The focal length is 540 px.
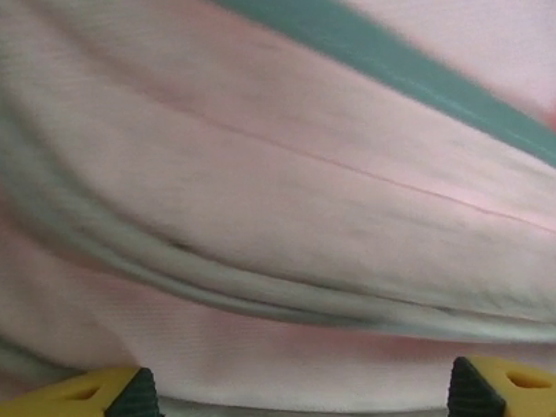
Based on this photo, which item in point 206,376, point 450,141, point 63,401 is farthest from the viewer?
point 450,141

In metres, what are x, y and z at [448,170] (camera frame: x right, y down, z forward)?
(0.041, -0.009, 0.126)

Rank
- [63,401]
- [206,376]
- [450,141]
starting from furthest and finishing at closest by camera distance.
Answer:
[450,141] → [206,376] → [63,401]

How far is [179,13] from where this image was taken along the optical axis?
8.9 cm

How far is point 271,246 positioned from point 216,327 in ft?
0.060

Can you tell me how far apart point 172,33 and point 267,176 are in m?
0.030

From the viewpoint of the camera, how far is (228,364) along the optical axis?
0.337ft

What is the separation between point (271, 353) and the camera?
10.8cm

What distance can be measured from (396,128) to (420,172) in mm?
13

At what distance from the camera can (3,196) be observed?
8.1cm

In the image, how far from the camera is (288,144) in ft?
0.338

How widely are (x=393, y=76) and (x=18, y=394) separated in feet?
0.301

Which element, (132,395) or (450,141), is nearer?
(132,395)

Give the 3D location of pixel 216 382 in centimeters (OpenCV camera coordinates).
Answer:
(-1.1, 3.2, 10.2)

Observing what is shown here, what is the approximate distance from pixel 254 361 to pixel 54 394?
0.125 feet

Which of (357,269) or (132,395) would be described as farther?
(357,269)

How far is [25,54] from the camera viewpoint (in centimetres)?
7.8

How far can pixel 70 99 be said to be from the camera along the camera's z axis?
0.082m

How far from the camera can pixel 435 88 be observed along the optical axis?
0.396 feet

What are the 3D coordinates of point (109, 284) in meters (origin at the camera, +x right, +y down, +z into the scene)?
(-0.028, 0.013, 0.090)

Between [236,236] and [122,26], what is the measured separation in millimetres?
39

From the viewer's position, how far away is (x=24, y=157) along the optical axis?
0.258ft

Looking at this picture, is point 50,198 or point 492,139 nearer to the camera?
point 50,198
